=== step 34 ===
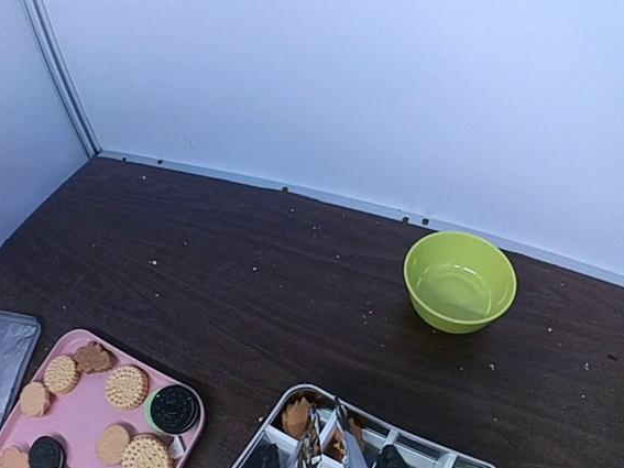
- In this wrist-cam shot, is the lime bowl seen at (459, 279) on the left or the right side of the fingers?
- Right
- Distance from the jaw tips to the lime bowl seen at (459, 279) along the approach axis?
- 28.0 centimeters
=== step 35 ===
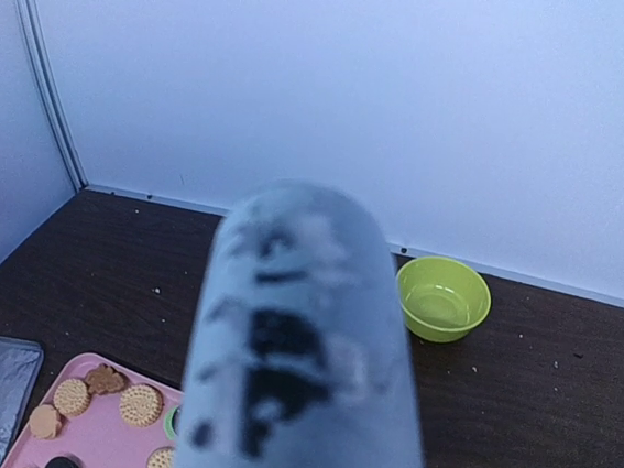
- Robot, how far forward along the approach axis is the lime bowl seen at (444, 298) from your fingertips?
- 32.7 centimeters
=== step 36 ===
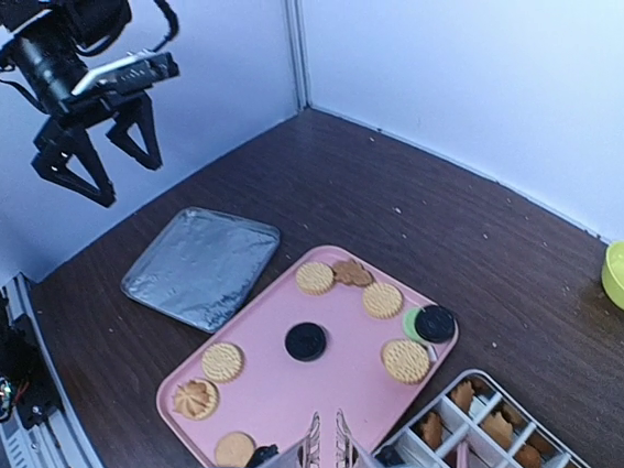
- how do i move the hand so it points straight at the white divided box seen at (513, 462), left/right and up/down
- Right: 16.8 centimeters, down: 18.2 centimeters
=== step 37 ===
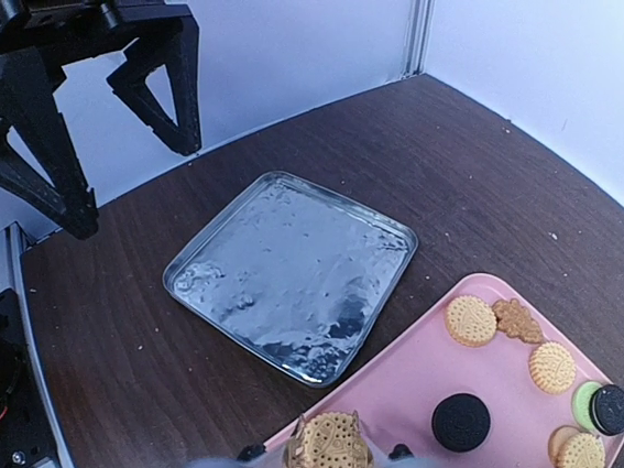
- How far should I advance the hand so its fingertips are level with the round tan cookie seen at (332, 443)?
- 10.7 centimeters
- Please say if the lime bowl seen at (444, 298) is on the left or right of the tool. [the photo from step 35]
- Right
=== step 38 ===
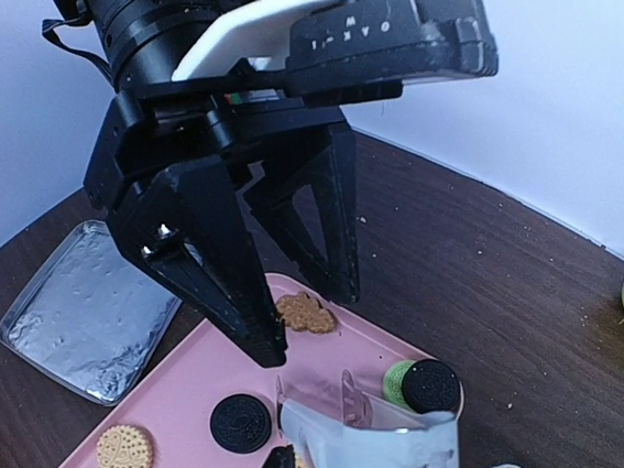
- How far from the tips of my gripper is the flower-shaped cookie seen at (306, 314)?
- 22.8 centimeters
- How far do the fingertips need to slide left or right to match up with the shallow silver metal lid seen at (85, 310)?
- Left: 23.8 centimeters
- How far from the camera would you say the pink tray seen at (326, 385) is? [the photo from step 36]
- 38.2 centimeters
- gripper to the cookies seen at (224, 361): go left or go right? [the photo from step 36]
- Left
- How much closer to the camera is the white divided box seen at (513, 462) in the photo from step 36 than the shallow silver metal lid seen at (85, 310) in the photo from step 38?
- 5.7 centimeters
